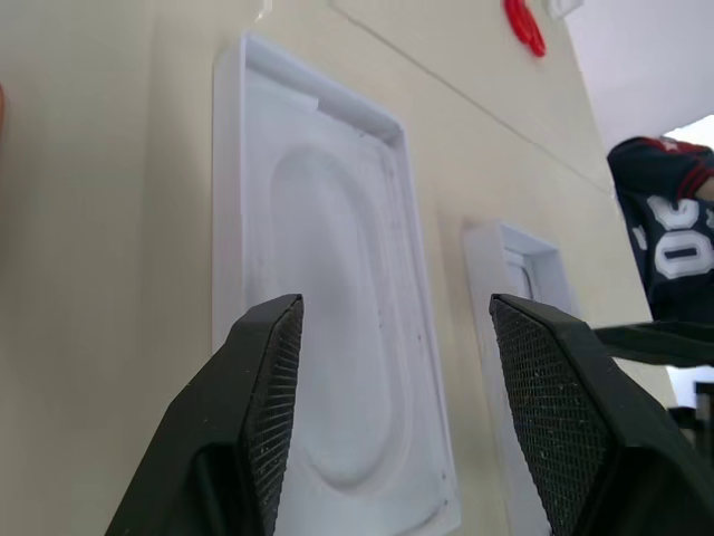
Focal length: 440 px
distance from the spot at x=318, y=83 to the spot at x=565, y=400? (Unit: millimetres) approximately 171mm
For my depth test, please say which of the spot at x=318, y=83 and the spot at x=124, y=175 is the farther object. the spot at x=318, y=83
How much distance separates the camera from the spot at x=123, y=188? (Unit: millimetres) approximately 138mm
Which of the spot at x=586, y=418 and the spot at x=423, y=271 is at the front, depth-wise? the spot at x=586, y=418
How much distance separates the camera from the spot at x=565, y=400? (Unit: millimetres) approximately 69mm
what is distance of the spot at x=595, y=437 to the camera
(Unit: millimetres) approximately 60mm
